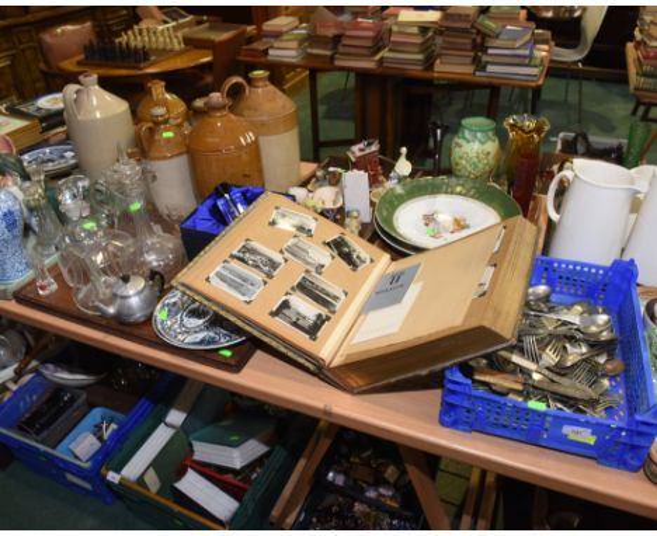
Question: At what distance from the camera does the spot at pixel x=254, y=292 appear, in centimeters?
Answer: roughly 121.9 cm

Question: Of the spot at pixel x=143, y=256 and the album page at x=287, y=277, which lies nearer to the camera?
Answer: the album page at x=287, y=277

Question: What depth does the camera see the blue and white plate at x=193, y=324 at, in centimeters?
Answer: roughly 131.6 cm

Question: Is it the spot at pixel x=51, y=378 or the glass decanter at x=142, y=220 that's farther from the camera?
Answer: the spot at pixel x=51, y=378

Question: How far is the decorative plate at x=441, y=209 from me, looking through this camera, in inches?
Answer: roughly 58.7 in

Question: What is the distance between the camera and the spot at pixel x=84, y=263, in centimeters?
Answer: roughly 141.8 cm

